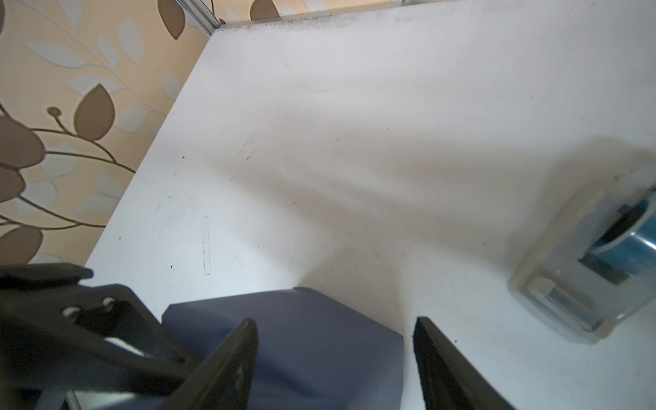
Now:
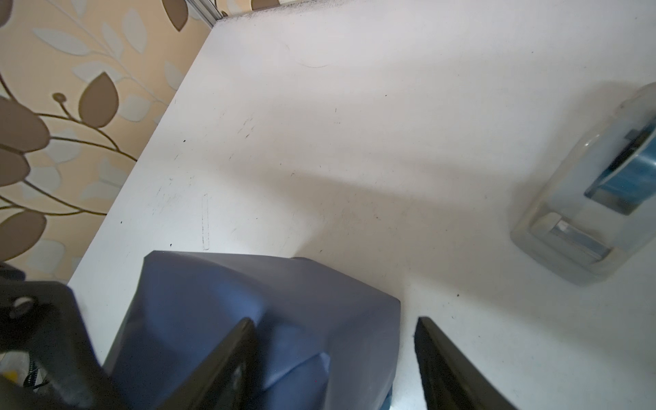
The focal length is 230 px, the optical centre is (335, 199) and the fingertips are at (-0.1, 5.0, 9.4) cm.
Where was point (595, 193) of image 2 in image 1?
[588, 260]
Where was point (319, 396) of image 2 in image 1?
out of view
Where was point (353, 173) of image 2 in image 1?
[354, 207]
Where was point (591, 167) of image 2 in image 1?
[584, 235]
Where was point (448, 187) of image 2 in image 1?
[447, 230]
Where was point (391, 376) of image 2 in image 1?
out of view
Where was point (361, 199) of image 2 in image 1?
[363, 235]
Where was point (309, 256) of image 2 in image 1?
[311, 287]
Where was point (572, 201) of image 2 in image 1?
[566, 265]
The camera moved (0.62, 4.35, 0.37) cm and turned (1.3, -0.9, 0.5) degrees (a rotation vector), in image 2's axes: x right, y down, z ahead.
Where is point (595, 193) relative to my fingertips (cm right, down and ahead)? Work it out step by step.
Match in image 1: (588, 260)
Lens distortion: small
With the camera's turn undone = (588, 260) rotated by (-1.3, 0.9, -0.5) degrees = (598, 264)
Shift in y = 264 - 193 = 71 px
Pixels from centre = 264 - 199 = 65 px
Depth = (focal length * move down - pixels from centre * move ahead) / shift = (230 * 4.35 - 65 * 0.37) / 71 = (1000.5 - 24.05) / 71 = 976.45 / 71 = 13.8 cm
Right of the camera = (x - centre x) * depth / focal length = (595 - 335) * 13.8 / 230 = 15.6 cm
Down from the camera = (y - centre y) * depth / focal length = (193 - 199) * 13.8 / 230 = -0.4 cm
From the fingertips = (right, down, depth) - fingertips = (15.6, -0.4, 13.8) - (-0.1, 5.0, 9.4) = (15.7, -5.4, 4.4) cm
Would closing now pinch that exact spot? no
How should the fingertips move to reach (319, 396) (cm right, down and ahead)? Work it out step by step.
Match in image 1: out of view, so can't triangulate
Depth ≈ 8.1 cm
Right of the camera ≈ -0.6 cm
Down from the camera ≈ 6.5 cm
From the fingertips = (right, down, depth) - fingertips = (-0.6, 6.5, 8.1) - (-0.1, 5.0, 9.4) = (-0.5, 1.5, -1.3) cm
Would closing now pinch that exact spot? yes
